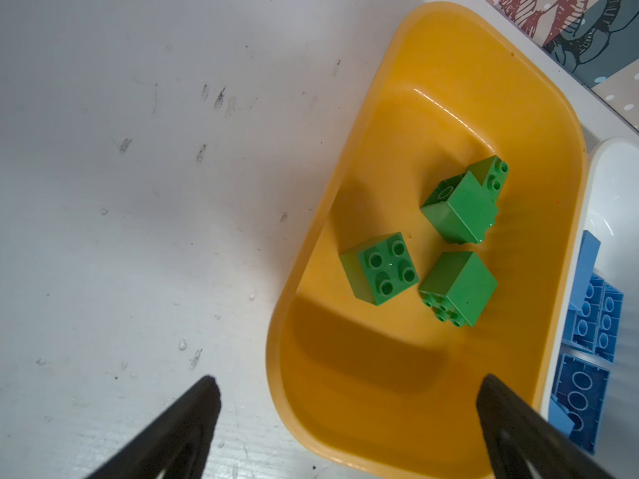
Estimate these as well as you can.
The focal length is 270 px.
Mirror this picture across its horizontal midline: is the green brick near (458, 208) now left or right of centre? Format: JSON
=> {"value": "right"}
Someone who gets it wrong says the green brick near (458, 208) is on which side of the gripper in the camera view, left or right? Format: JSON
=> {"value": "left"}
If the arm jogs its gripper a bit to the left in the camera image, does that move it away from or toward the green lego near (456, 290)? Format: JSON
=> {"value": "away from"}
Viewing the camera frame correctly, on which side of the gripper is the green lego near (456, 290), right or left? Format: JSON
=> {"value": "right"}
